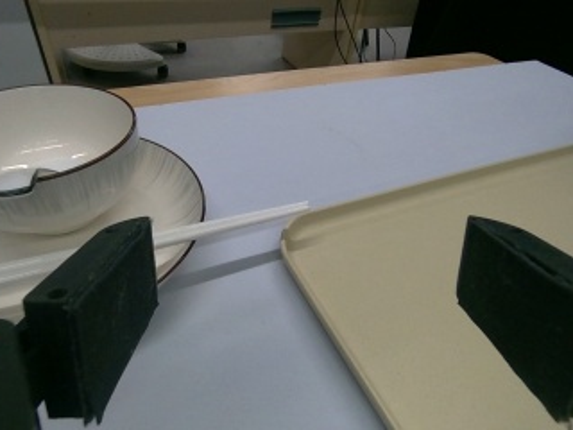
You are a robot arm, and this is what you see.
[request] I need the actual distance from point column 101, row 384 to point column 144, row 167, not the on-screen one.
[reply] approximately 9.5in
[request] Point column 296, row 160 and point column 101, row 384: which is further from the camera?
[reply] point column 296, row 160
[request] does point column 421, row 300 sit closer to the lens than point column 407, row 389 does
Write 1 for yes and 0 for no.
[reply] 0
[request] Let me know the depth of point column 144, row 167.
[reply] approximately 11.3in
[request] How far does point column 285, row 330 lie from the point of view of this shot?
[reply] approximately 8.7in
[request] Point column 455, row 189: less than 7in from camera? Write 1 for yes and 0 for no.
[reply] 0
